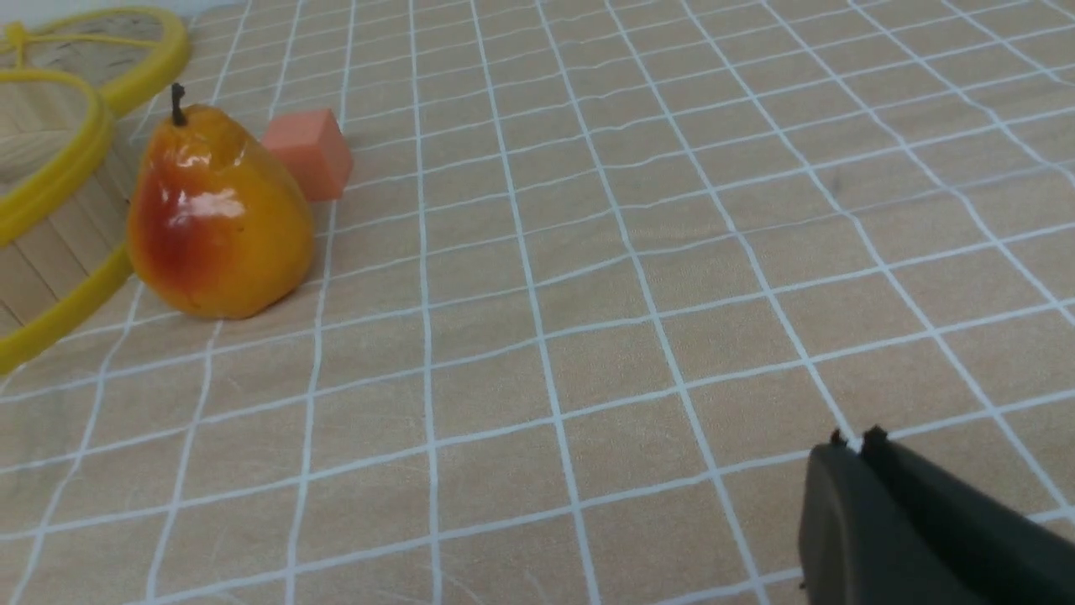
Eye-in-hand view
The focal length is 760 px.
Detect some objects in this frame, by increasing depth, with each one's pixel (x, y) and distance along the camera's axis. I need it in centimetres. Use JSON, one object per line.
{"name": "red yellow pear", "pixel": [217, 227], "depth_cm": 31.8}
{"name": "yellow rimmed basket", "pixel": [67, 178], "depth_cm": 36.4}
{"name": "pink block", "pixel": [312, 145], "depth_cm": 40.1}
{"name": "yellow rimmed basket", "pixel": [129, 55], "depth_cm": 58.3}

